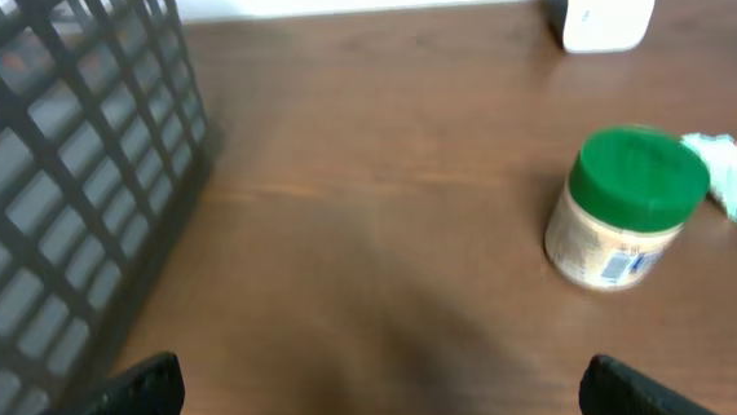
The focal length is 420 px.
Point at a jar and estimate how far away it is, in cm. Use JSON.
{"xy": [635, 190], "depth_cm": 21.4}
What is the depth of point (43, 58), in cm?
17.4
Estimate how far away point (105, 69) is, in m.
0.21
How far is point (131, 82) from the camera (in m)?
0.23
